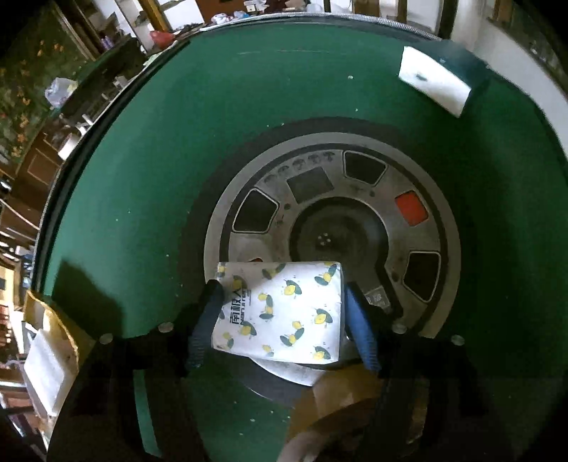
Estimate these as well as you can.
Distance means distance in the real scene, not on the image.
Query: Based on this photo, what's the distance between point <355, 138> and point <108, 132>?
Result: 38.2cm
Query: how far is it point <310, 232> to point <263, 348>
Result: 8.3cm
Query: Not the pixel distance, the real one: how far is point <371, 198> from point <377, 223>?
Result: 2.0cm
